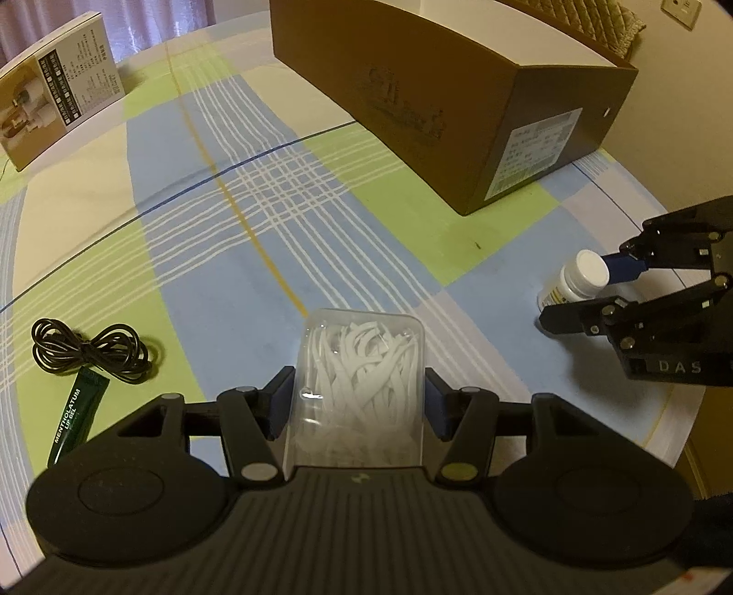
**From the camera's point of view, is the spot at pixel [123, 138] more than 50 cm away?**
No.

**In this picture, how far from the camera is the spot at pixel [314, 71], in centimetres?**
29.6

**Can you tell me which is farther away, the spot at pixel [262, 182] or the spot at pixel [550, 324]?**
spot at pixel [262, 182]

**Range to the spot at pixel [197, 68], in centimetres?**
34.2

